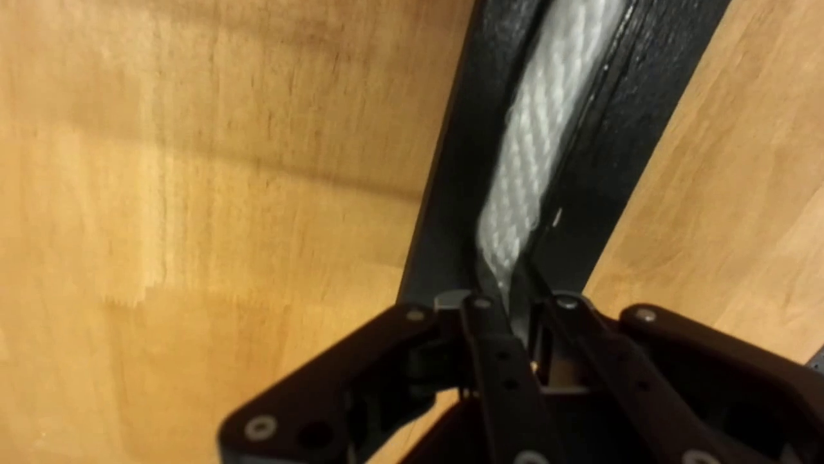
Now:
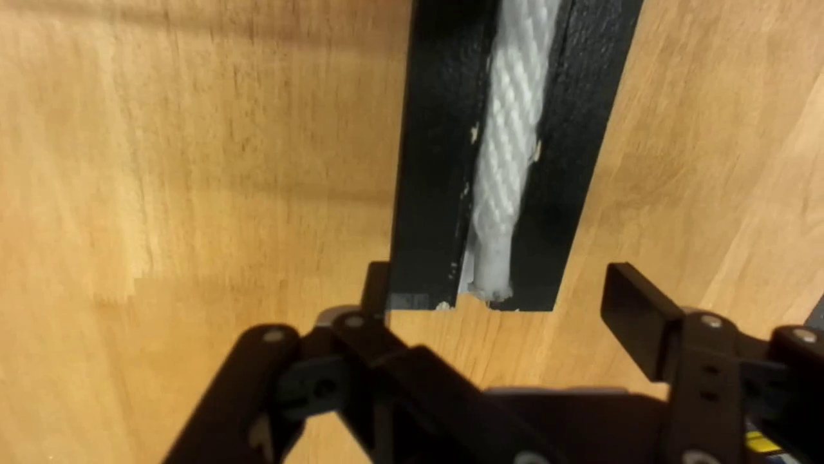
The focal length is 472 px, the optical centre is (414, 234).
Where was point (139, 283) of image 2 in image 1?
[150, 291]
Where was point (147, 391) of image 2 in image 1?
[144, 387]
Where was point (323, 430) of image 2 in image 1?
hidden
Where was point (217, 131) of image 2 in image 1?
[245, 167]
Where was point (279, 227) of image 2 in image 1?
[291, 258]
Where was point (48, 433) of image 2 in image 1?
[44, 412]
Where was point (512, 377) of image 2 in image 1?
hidden
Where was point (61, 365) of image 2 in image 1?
[65, 355]
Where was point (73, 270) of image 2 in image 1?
[88, 272]
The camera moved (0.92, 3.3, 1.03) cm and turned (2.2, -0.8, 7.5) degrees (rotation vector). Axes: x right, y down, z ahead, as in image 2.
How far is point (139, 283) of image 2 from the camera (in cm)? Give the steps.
Same point in image 1: (150, 291)
Lens distortion: small
With the camera's turn undone = (150, 291) rotated by (-2.2, 0.8, -7.5) degrees = (168, 343)
Shift in y = 343 - 283 = 60 px
Pixels from centre = 343 - 234 = 109 px
Depth = (focal length * move down - pixels from centre * move ahead) / shift = (472 * 3.3 - 109 * 1.03) / 60 = (1557.6 - 112.27) / 60 = 1445.33 / 60 = 24.1 cm
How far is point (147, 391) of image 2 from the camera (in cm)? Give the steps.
Same point in image 1: (144, 387)
Lens distortion: small
With the camera's turn undone = (144, 387) rotated by (-2.2, 0.8, -7.5) degrees = (172, 440)
Shift in y = 440 - 391 = 49 px
Pixels from centre = 440 - 234 = 206 px
Depth = (focal length * move down - pixels from centre * move ahead) / shift = (472 * 3.3 - 206 * 1.03) / 49 = (1557.6 - 212.18) / 49 = 1345.42 / 49 = 27.5 cm
